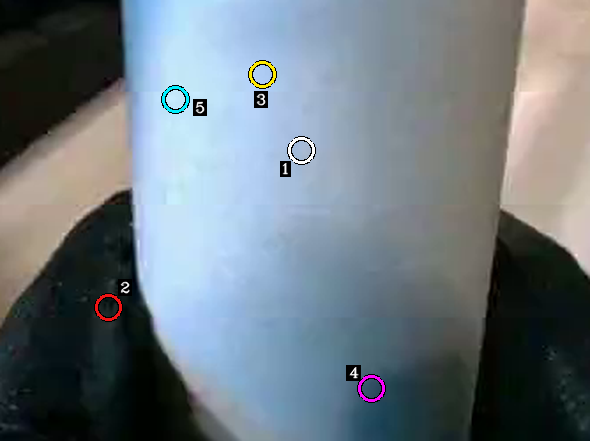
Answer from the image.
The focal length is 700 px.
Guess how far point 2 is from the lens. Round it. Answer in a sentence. It's about 7 centimetres away.
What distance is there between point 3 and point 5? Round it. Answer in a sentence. It comes to 1 centimetre.
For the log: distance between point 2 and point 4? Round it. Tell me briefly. Somewhere around 3 centimetres.
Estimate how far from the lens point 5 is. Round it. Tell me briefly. Approximately 7 centimetres.
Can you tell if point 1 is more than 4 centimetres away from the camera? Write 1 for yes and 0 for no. 1
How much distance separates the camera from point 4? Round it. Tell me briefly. 7 centimetres or so.
